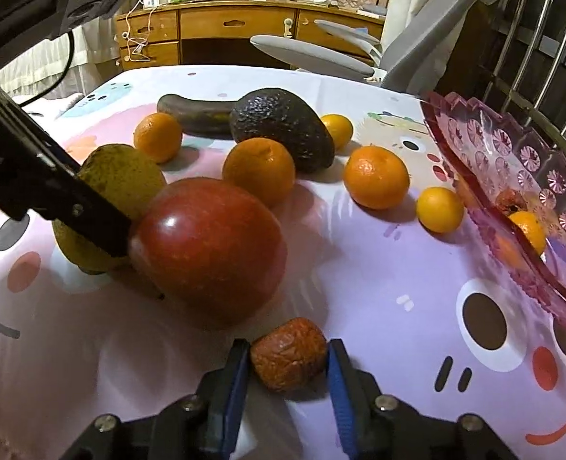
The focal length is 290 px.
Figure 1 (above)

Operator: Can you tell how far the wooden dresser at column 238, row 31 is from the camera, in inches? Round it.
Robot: About 39in
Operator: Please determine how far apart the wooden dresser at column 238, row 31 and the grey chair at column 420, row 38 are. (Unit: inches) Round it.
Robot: About 33in
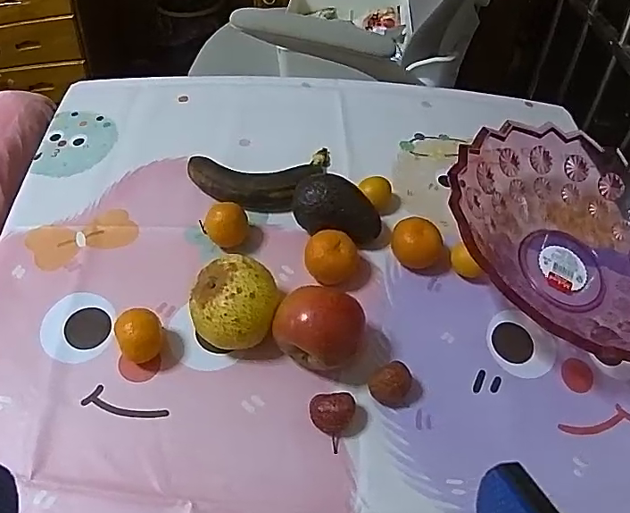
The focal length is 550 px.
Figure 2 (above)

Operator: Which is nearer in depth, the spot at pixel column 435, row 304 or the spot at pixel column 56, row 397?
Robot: The spot at pixel column 56, row 397
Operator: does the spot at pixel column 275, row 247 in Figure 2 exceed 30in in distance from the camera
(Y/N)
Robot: N
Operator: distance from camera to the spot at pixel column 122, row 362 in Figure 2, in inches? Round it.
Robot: About 16in
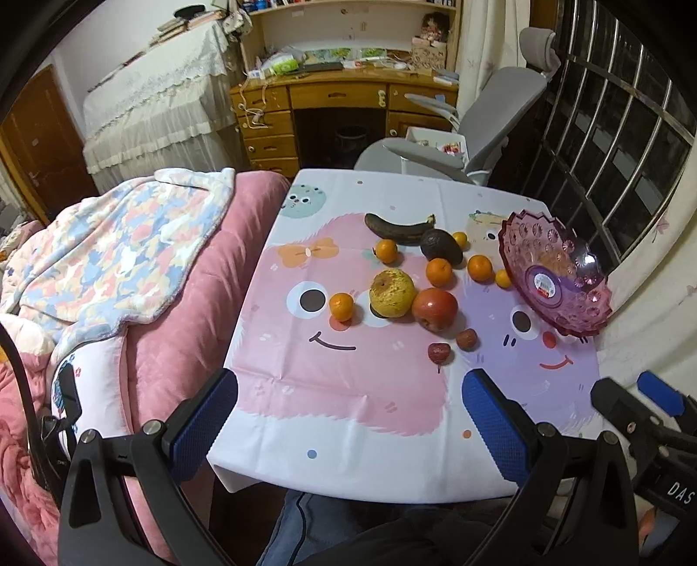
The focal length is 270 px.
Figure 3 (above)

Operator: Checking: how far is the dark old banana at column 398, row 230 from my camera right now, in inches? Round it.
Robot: About 18in
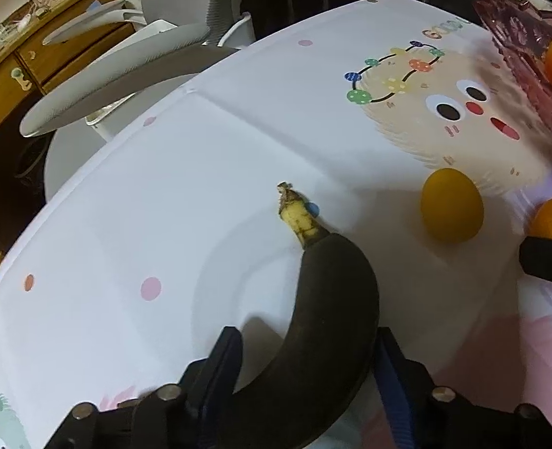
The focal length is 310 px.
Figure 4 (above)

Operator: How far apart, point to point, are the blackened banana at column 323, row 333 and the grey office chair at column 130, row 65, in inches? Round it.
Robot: About 12in
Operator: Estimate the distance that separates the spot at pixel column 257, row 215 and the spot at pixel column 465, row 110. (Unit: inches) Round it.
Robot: About 7in
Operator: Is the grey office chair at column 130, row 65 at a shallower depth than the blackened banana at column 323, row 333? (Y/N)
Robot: N
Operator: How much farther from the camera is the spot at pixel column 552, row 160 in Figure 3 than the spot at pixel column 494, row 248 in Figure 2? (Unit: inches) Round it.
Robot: 6in
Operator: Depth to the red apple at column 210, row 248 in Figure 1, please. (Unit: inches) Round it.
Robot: About 4in
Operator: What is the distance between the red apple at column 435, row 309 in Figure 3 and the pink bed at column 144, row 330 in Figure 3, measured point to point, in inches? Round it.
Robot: About 27in
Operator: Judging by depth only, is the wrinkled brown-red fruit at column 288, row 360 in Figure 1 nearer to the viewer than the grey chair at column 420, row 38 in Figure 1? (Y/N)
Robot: Y
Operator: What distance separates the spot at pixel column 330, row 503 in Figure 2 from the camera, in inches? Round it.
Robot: About 14in
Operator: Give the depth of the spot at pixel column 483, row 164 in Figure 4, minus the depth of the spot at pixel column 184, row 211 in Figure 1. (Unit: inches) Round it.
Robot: 2in
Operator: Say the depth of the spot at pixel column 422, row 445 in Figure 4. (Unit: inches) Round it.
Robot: About 2in
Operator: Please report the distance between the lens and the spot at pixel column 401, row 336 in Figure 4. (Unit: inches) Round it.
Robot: About 5in
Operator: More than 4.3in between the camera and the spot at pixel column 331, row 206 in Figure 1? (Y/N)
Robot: Y
